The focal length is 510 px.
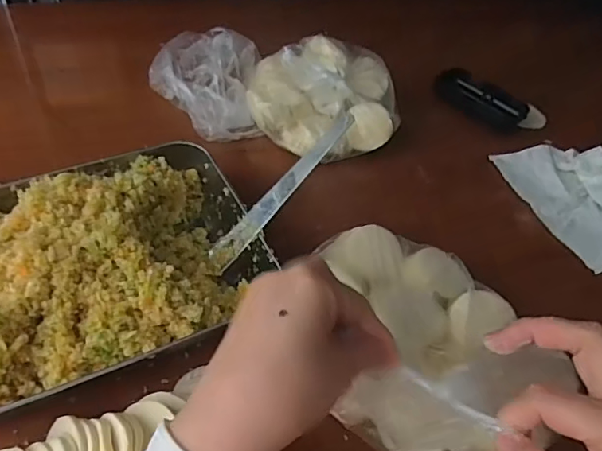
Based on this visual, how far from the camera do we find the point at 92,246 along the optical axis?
0.347 m

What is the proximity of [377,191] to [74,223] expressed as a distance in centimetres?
30.3

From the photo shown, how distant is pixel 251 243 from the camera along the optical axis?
406 mm

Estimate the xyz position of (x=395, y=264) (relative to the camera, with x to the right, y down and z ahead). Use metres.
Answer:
(0.071, 0.030, 0.389)

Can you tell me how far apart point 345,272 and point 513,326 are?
12.9cm

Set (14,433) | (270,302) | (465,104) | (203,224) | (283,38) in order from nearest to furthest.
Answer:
(270,302), (14,433), (203,224), (465,104), (283,38)

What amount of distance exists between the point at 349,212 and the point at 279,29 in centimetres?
45.8

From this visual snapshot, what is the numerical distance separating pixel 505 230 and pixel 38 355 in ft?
1.391

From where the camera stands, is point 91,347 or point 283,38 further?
point 283,38

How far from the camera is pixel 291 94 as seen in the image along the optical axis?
0.542 meters

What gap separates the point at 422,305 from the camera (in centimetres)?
36.6

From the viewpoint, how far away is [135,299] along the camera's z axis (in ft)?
1.115

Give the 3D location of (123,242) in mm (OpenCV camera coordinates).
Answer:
(-128, 12, 355)

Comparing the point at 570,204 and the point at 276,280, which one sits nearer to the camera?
the point at 276,280

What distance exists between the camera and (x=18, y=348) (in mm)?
313

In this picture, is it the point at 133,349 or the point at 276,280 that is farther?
the point at 133,349

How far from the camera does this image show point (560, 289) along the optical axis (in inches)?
19.20

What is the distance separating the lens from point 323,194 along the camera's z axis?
20.25 inches

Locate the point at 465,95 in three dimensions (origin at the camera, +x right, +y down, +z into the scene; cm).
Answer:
(20.1, -15.9, 64.8)

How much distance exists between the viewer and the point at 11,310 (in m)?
0.317

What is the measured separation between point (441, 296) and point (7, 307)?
0.305 m

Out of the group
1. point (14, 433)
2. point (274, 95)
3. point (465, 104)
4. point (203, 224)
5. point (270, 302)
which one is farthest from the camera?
point (465, 104)

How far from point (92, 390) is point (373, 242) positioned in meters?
0.238
